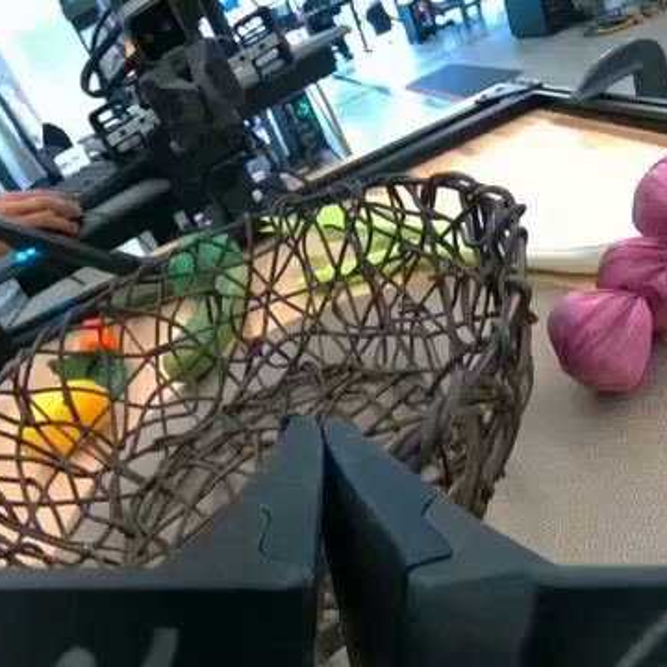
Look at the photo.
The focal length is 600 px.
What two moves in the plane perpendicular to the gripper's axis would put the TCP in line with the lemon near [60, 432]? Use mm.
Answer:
176 mm to the left / 179 mm down
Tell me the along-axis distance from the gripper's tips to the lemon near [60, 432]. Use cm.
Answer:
~32.3 cm
